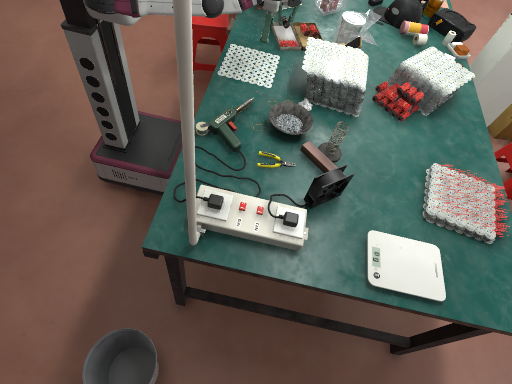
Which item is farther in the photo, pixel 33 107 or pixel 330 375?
pixel 33 107

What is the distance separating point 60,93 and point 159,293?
58.11 inches

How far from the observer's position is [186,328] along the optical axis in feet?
4.834

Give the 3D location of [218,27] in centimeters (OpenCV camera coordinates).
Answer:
(-23.2, -101.8, 204.7)

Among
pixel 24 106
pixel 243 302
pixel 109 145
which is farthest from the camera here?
pixel 24 106

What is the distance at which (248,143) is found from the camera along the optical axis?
3.664 feet

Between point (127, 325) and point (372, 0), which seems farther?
point (372, 0)

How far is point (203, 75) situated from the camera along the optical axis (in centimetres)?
239.5

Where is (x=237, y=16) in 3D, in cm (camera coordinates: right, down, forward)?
(-8.5, -80.7, 152.0)

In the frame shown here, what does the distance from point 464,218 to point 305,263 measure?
54.0 centimetres

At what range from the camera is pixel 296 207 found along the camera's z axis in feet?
3.146

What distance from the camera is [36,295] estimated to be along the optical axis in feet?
4.789

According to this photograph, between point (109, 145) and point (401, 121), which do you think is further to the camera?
point (109, 145)

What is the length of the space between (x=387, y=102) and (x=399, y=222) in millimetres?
536

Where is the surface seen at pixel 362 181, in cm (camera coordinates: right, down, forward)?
(35.3, -3.5, 109.7)

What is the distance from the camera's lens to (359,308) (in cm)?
163.2

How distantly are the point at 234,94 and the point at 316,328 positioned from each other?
3.657 feet

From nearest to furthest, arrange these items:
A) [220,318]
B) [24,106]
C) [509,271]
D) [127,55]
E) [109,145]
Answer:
1. [509,271]
2. [220,318]
3. [109,145]
4. [24,106]
5. [127,55]

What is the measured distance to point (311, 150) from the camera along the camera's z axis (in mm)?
1099

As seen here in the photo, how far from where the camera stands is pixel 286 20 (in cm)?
144.9

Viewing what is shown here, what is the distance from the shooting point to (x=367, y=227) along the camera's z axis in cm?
100.3

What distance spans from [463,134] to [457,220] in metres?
0.455

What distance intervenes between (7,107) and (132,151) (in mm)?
992
